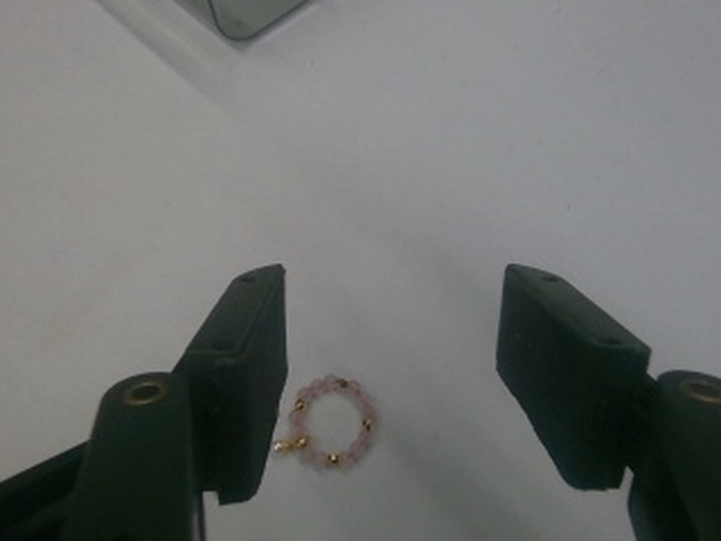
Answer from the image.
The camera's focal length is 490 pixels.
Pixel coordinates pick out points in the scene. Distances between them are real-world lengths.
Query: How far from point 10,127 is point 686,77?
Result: about 281 mm
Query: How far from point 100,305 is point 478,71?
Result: about 175 mm
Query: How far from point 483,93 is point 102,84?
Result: about 161 mm
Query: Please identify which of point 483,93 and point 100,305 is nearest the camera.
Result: point 100,305
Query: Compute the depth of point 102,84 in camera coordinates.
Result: about 204 mm
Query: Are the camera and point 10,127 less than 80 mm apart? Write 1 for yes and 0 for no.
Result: 0
